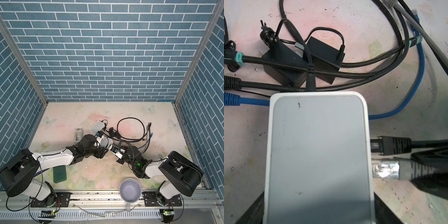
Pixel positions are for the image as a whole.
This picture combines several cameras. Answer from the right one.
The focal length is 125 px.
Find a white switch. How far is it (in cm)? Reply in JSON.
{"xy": [318, 155], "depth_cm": 8.3}
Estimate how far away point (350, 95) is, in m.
0.090
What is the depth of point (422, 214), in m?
0.156
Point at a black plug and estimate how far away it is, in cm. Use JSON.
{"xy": [393, 145], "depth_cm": 9.1}
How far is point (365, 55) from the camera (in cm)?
21.5
